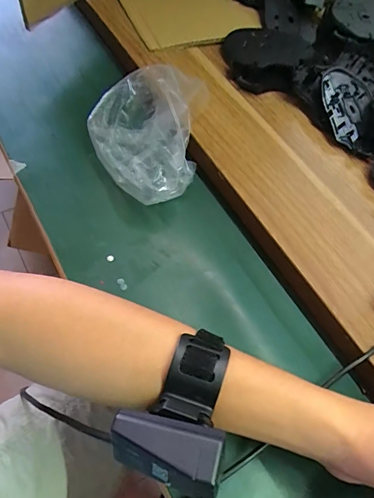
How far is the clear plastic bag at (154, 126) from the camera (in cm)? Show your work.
Opposite edges: (149, 65), (149, 205)
Actual size ≈ 14.4 cm
Apparent size = 205 - 65 = 140 px
Focal length ≈ 370 px
Distance = focal length × actual size / apparent size = 370 × 14.4 / 140 = 38.1 cm
